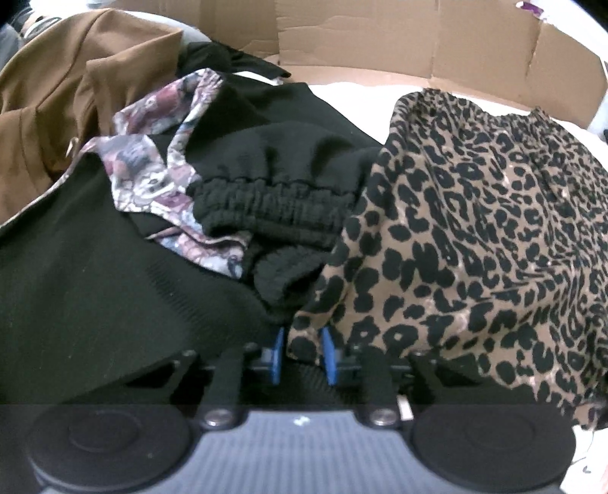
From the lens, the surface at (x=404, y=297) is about 17 centimetres away.
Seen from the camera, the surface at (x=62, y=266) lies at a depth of 14 centimetres.
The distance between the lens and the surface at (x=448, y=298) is 17 centimetres.
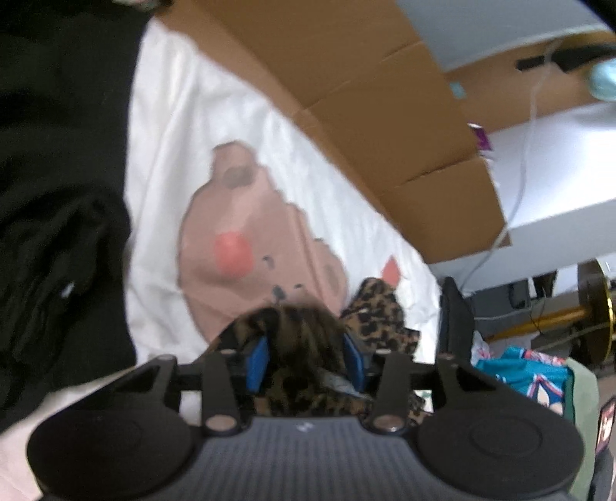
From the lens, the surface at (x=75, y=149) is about 9 centimetres away.
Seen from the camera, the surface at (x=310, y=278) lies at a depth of 28 centimetres.
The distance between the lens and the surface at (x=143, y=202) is 15 centimetres.
